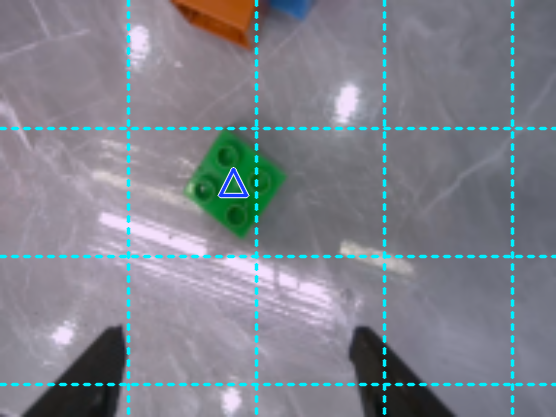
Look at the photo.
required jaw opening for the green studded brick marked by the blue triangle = 32mm
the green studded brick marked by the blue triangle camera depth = 125mm
